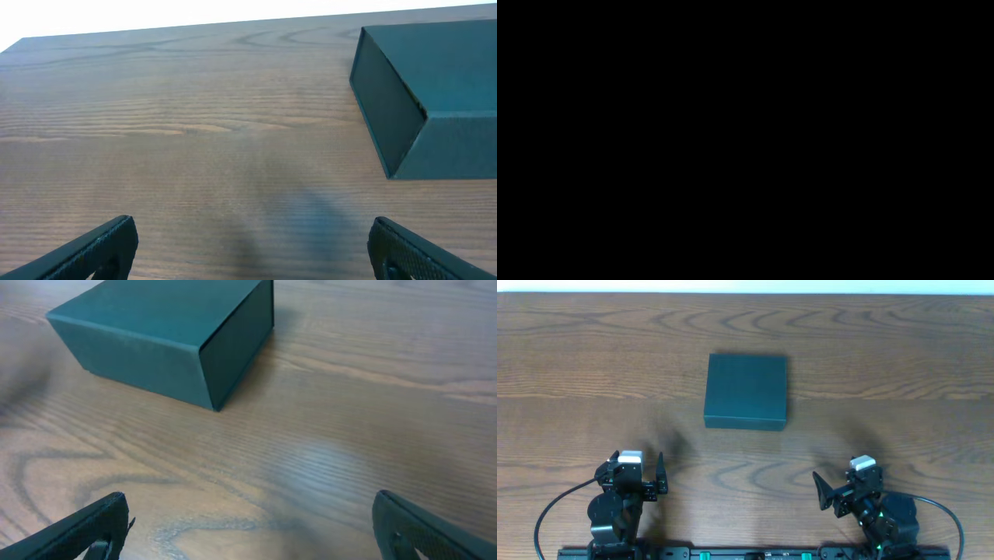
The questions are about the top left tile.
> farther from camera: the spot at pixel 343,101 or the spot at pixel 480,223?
the spot at pixel 343,101
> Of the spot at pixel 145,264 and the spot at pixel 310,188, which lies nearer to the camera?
the spot at pixel 145,264
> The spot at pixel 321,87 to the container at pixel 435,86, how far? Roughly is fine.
17 cm
